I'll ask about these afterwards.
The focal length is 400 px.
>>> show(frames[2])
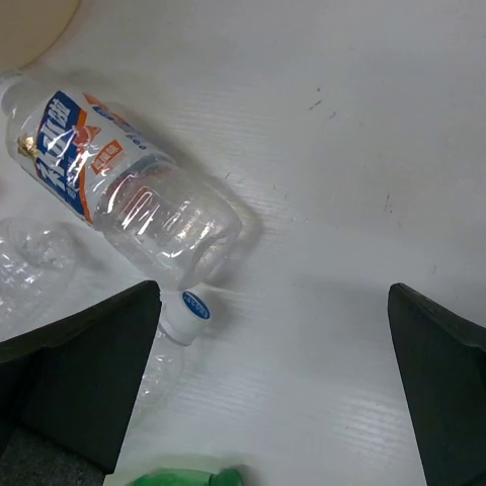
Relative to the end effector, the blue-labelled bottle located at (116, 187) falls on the left.
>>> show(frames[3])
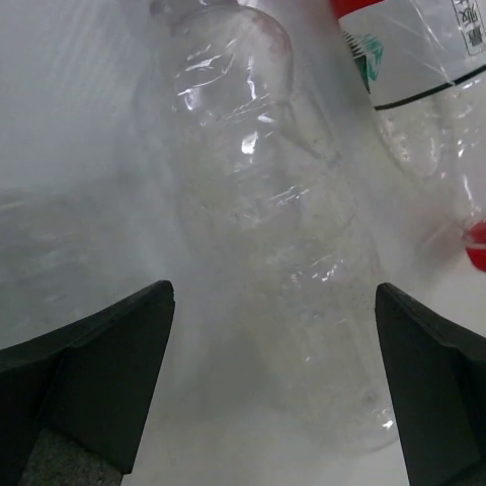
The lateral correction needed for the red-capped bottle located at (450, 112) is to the right.
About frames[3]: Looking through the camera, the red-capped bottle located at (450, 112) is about 15.9 centimetres away.
